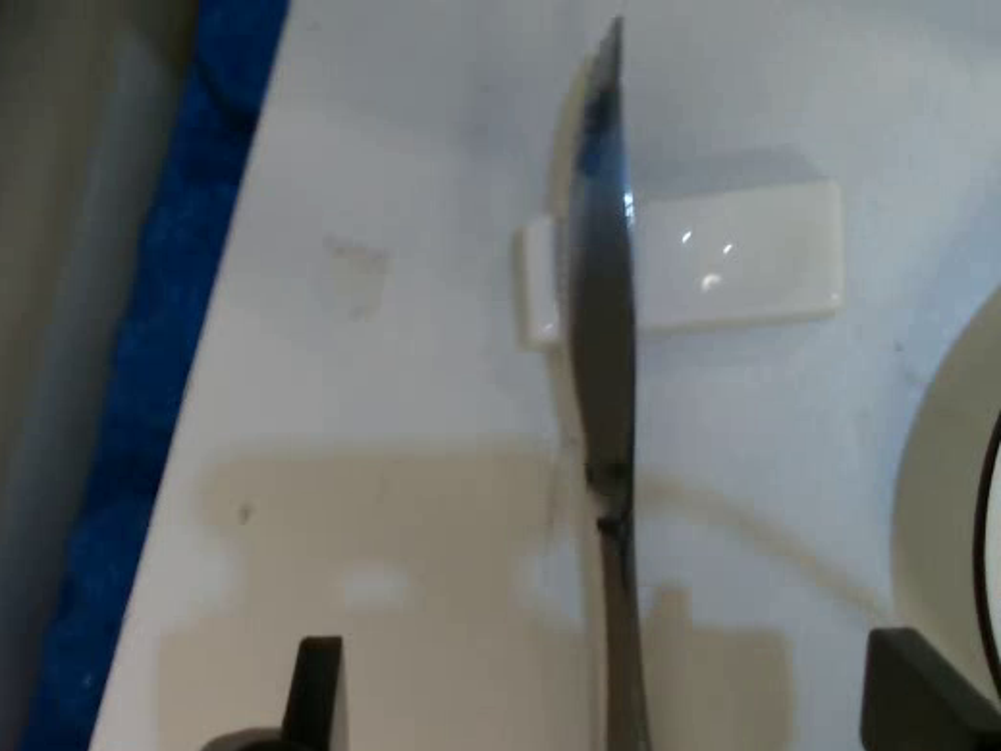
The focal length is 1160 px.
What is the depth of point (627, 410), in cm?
28.1
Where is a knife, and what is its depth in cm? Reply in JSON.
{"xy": [606, 445], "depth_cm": 28.6}
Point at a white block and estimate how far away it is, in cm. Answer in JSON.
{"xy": [731, 253], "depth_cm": 27.8}
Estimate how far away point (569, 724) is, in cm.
30.4
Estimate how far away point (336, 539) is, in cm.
31.8
